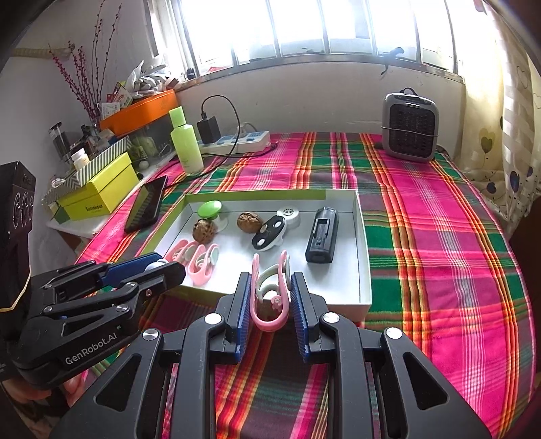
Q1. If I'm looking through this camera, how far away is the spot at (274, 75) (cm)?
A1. Roughly 48.4 cm.

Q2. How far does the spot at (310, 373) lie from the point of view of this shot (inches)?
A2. Roughly 5.1 in.

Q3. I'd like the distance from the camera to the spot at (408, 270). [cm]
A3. Roughly 17.2 cm.

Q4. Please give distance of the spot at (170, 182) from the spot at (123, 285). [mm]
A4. Roughly 376 mm.

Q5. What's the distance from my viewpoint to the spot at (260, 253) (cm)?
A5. Roughly 22.8 cm.

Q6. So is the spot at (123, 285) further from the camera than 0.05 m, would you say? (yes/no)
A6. Yes.

